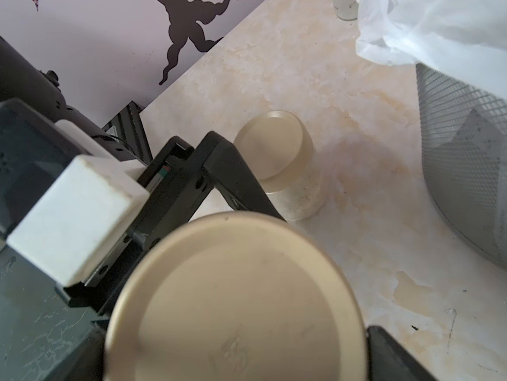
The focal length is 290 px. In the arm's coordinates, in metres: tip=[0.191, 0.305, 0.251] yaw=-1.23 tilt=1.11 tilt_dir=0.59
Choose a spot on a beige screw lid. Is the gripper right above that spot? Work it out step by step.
Beige screw lid: pixel (228, 274)
Where the gripper would land: (240, 347)
Offset right in the picture: about 0.003 m
Offset up in the picture: about 0.018 m
Picture right, in the arm's axes = (cos(yaw), sin(yaw)) = (cos(-1.23), sin(-1.23)) = (0.334, -0.942)
Picture up, in the arm's axes = (-sin(yaw), cos(yaw)) = (0.942, 0.334)
Move = offset right * picture right + offset up * picture up = 0.003 * (0.334, -0.942) + 0.018 * (0.942, 0.334) = (0.018, 0.003) m
Target = tip + move = (0.191, 0.305) + (0.018, 0.003) = (0.209, 0.308) m
Length of the move = sqrt(0.018^2 + 0.003^2) = 0.018 m
Lined up (within 0.02 m)? 0.018 < 0.02, so yes
